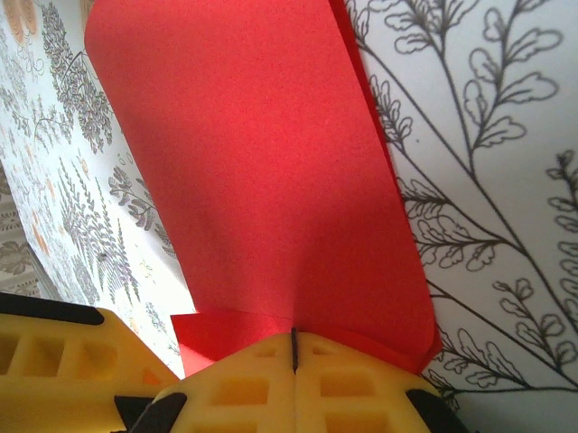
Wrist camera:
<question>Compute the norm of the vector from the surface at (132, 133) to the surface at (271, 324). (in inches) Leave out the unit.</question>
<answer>3.5</answer>
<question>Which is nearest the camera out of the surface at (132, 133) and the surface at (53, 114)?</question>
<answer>surface at (132, 133)</answer>
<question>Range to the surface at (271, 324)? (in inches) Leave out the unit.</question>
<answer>4.0</answer>
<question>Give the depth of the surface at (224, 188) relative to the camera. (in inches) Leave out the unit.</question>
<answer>3.8</answer>
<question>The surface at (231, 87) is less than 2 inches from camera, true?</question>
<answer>No</answer>
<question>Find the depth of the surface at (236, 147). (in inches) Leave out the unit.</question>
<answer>3.4</answer>
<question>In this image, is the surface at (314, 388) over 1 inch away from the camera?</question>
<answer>Yes</answer>
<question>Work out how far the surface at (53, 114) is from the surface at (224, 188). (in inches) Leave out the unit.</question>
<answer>7.1</answer>
